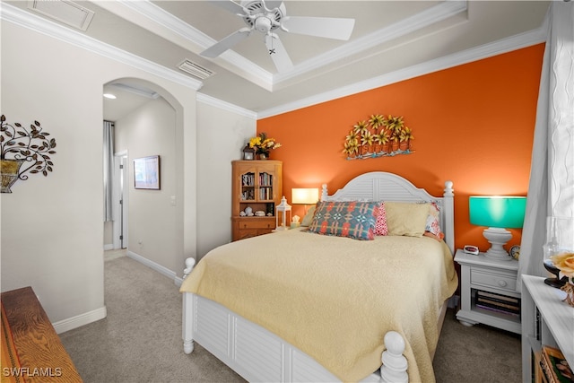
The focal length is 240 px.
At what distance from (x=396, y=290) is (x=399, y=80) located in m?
2.67

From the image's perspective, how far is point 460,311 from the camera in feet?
7.07

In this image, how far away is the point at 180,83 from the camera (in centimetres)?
295

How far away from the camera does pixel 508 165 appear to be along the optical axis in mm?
2254

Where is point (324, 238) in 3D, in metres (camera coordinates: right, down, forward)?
(0.35, 0.44, 2.22)

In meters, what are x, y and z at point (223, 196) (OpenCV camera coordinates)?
(-1.03, 0.09, 3.84)

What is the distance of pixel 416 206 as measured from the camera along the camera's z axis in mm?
2418

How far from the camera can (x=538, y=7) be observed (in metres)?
1.84

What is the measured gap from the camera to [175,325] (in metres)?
2.21

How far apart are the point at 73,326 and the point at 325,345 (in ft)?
7.99

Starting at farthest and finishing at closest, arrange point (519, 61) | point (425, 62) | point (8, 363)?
point (425, 62)
point (519, 61)
point (8, 363)

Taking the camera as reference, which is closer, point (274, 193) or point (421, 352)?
point (421, 352)

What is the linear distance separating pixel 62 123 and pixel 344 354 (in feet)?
9.26

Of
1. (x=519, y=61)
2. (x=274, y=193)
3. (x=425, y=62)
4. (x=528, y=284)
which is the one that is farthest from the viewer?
(x=274, y=193)

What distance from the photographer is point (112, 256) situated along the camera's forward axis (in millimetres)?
4363

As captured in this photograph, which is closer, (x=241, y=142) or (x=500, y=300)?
(x=500, y=300)

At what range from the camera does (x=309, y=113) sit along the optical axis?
3703mm

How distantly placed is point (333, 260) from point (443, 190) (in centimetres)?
184

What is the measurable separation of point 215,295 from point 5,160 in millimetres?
1932

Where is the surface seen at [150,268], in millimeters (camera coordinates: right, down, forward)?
(-2212, 1247, 3814)

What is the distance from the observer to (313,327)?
1.13 metres

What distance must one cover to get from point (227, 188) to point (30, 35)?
101 inches
